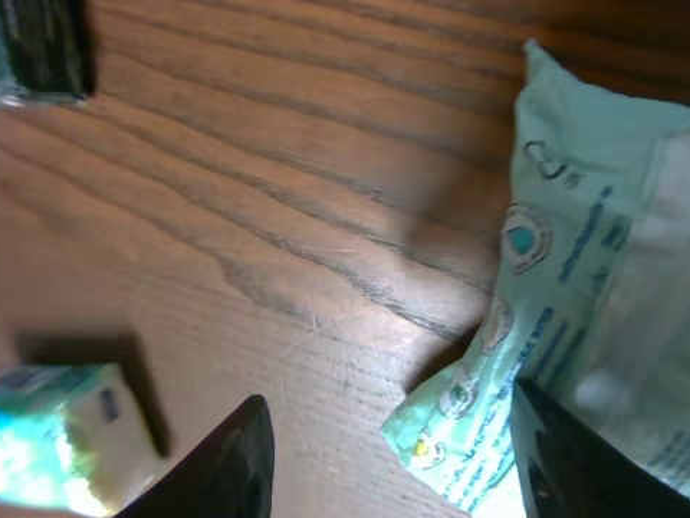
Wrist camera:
**Question:** How far must the end effector travel sideways and vertically to aim directly at the teal packet seen at (664, 315), in meters? Round it.
**Answer:** 0.05 to the right; 0.03 up

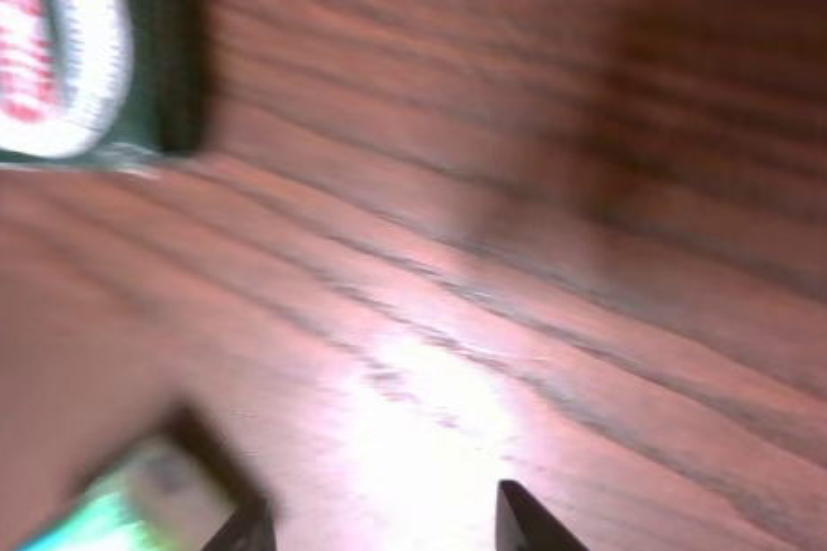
**Question:** How far must the end effector travel sideways and vertically to aim directly at the teal packet seen at (62, 80), in meters? Round it.
**Answer:** 0.07 to the left; 0.07 up

